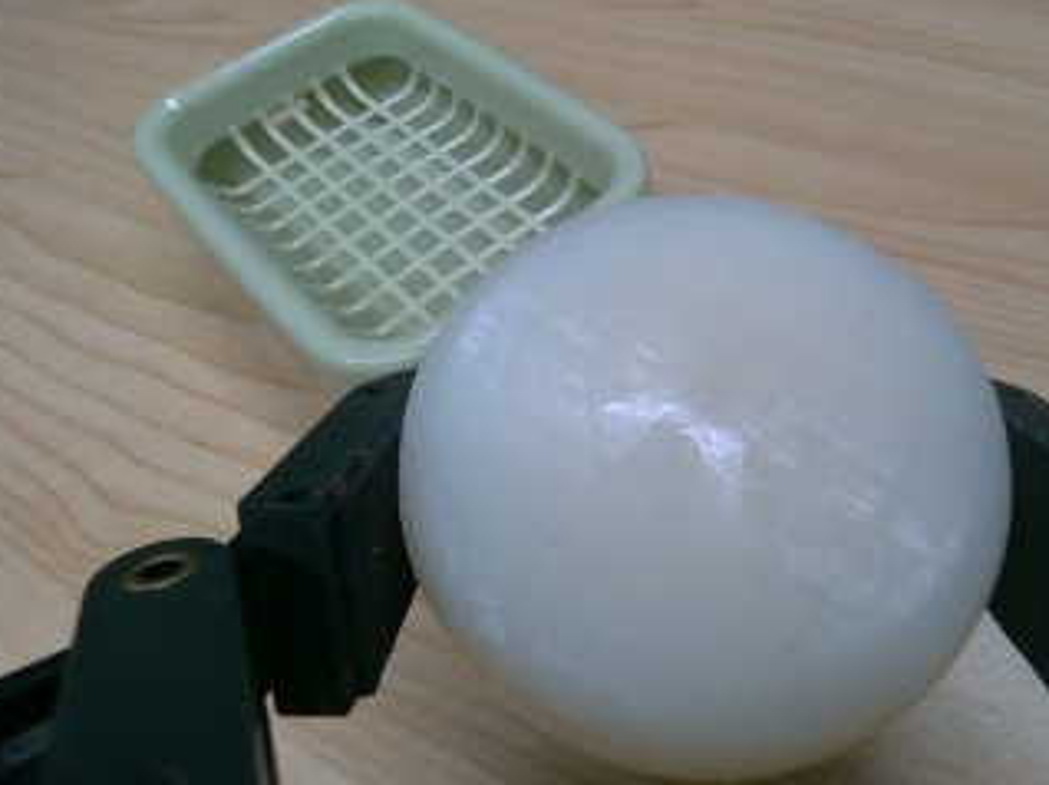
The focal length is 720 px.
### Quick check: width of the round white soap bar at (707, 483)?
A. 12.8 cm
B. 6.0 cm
B

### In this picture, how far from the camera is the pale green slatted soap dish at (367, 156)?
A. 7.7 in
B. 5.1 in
A

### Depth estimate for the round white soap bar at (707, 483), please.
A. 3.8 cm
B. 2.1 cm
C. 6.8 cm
C

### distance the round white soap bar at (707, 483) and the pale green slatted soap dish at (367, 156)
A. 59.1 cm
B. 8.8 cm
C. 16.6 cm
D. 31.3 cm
C

